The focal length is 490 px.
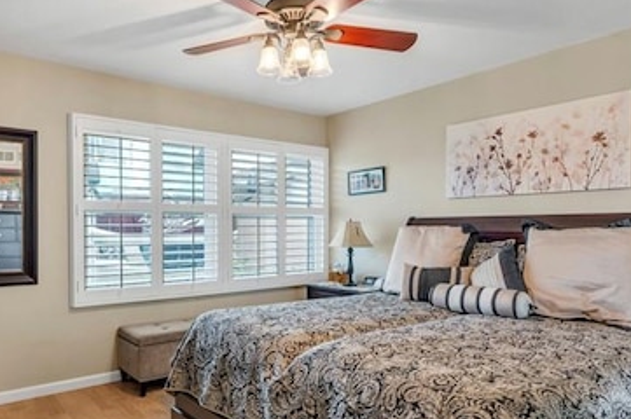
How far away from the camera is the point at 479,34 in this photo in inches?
125

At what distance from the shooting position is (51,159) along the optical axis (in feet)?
10.5

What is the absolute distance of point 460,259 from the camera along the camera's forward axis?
3.49m

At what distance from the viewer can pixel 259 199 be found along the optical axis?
451 cm

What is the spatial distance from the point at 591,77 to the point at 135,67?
3018 mm

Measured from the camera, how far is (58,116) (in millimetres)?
3263

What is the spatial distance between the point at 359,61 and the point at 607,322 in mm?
2175

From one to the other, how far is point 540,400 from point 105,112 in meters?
3.26

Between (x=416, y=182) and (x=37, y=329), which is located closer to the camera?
(x=37, y=329)

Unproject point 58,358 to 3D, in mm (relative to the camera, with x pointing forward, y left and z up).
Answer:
(3205, 1834, -1066)

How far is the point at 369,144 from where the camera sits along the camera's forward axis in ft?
15.5

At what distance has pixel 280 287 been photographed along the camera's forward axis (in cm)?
463

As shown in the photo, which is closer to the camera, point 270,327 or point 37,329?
point 270,327

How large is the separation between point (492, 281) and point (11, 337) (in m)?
3.09

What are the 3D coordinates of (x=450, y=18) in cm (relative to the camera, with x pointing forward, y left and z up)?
(291, -73, 107)

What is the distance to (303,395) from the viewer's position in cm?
191

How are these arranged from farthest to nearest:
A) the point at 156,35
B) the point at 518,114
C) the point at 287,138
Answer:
the point at 287,138 > the point at 518,114 > the point at 156,35

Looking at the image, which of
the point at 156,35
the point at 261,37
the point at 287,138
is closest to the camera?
the point at 261,37

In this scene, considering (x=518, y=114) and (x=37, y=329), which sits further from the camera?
(x=518, y=114)

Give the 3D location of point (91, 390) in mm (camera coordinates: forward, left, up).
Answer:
(3276, 1621, -1309)

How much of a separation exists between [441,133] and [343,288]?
150 cm

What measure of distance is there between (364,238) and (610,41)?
2189 millimetres

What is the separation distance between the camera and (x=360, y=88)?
4193 mm
